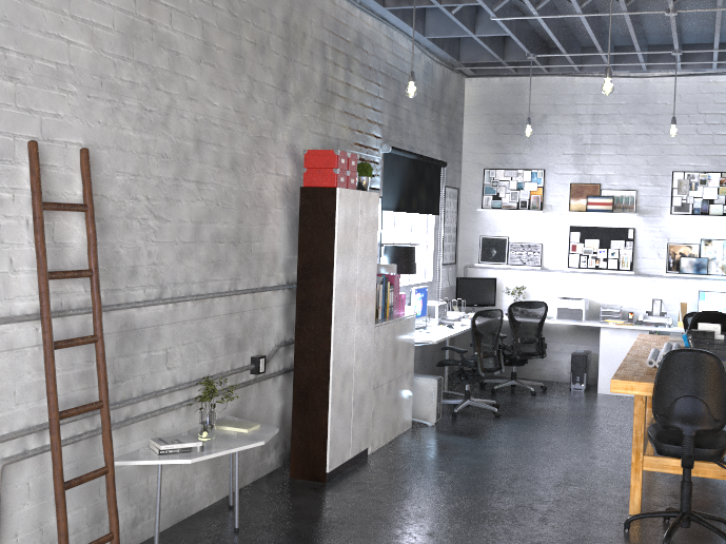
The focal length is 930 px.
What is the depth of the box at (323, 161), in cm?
657.2
